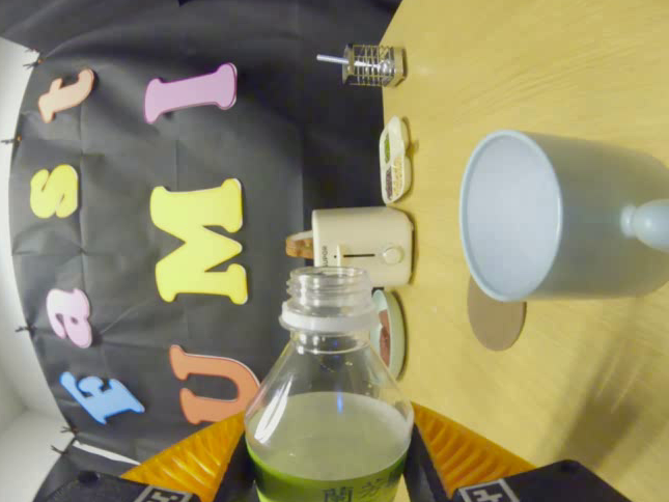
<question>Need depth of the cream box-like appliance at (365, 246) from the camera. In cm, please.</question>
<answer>about 49.4cm</answer>
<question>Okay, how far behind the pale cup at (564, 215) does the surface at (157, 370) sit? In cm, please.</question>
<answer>about 79.6cm</answer>
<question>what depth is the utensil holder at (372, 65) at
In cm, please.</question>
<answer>about 50.9cm</answer>
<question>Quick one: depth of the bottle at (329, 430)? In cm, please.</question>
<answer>about 8.8cm</answer>
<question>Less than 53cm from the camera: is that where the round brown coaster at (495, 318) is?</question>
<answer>yes</answer>
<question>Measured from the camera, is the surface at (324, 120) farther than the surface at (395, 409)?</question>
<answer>yes</answer>
